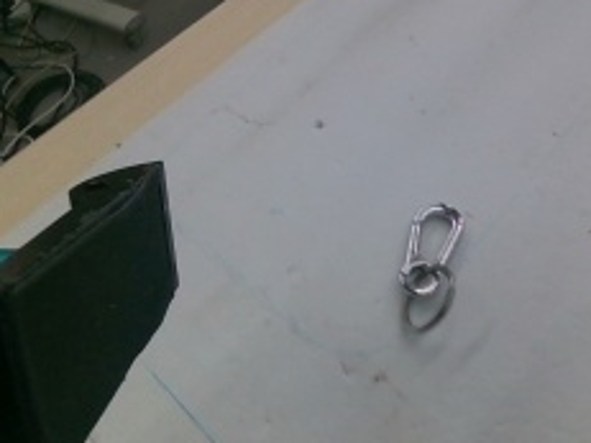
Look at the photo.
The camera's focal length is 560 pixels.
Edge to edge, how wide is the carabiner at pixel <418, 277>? About 0.018 metres
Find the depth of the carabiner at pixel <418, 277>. About 0.242 metres
